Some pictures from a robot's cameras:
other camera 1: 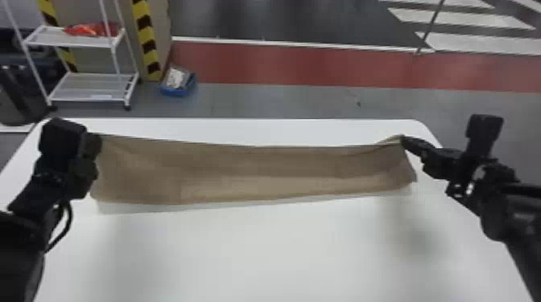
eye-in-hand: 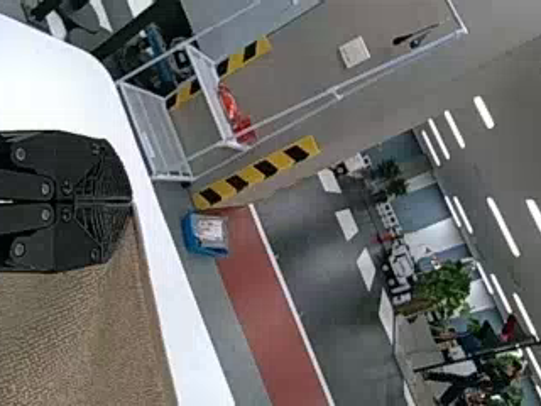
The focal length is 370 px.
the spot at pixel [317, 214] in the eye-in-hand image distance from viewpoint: 5.2 metres
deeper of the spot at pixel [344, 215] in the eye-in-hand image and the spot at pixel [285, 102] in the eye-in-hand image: The spot at pixel [344, 215] in the eye-in-hand image
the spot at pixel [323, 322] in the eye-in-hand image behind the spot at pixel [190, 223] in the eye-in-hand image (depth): 1.6 metres
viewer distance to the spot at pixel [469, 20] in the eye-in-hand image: 1.7 metres
